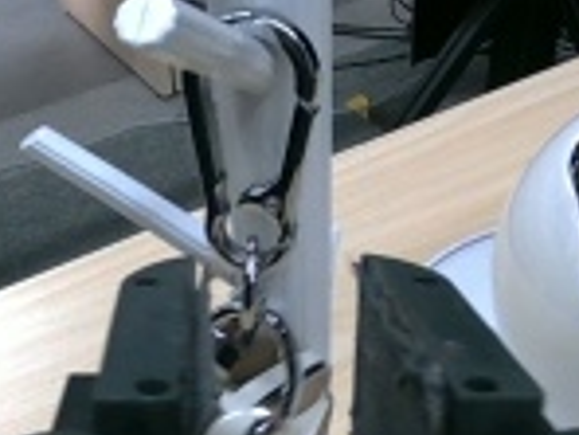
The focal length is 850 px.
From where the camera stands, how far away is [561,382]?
24.3 cm

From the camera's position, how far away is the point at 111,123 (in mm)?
1760

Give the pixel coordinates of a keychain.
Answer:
[256,299]

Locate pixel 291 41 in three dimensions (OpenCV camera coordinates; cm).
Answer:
(0.0, -2.3, 11.3)

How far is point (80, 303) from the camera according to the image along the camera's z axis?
36.5cm

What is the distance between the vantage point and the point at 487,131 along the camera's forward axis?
46.3 centimetres

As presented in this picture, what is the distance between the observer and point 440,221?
0.402 meters

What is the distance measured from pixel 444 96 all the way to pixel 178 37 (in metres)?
1.512

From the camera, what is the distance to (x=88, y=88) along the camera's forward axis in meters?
1.877

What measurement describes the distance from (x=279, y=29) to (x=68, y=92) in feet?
6.025

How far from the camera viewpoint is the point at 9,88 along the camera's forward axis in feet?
6.171

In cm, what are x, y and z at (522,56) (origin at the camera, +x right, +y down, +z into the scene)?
(37.6, -26.0, 144.3)

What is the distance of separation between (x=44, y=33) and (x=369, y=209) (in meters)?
1.866

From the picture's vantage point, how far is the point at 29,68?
1955mm

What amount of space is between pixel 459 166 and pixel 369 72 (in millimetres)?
1428
